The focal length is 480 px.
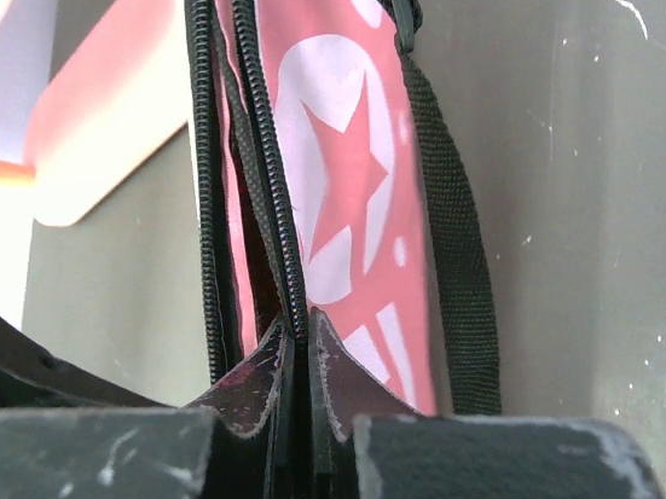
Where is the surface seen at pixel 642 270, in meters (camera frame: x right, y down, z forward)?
(0.159, 0.011, 0.247)

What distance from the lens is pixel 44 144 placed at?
560 mm

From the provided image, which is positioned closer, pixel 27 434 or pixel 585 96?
pixel 27 434

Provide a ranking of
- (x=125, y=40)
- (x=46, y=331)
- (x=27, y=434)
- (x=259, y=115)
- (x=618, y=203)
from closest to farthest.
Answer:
(x=27, y=434), (x=259, y=115), (x=618, y=203), (x=125, y=40), (x=46, y=331)

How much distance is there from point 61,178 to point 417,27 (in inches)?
17.12

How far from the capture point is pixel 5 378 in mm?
154

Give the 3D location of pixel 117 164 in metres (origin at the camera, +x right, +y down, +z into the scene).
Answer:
(-0.219, -0.086, 0.474)

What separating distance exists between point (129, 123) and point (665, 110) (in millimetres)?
435

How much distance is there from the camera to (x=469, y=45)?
30.7cm

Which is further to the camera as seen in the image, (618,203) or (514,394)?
(514,394)

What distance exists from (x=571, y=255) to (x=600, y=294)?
0.025 m

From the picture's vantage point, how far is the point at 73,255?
55.7 centimetres

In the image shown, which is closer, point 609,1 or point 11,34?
point 609,1

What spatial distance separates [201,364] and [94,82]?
1.083 ft

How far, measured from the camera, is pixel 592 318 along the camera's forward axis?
0.257m

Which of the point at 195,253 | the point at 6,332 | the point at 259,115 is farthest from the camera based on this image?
the point at 195,253

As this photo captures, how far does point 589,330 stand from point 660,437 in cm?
5.9

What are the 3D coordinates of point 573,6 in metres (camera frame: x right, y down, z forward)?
(0.138, -0.139, 0.275)

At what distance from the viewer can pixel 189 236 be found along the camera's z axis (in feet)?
1.452

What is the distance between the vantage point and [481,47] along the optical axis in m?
0.303

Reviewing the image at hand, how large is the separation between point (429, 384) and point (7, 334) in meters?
0.224

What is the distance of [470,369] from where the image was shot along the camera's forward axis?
286mm

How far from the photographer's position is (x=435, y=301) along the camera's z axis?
297 millimetres
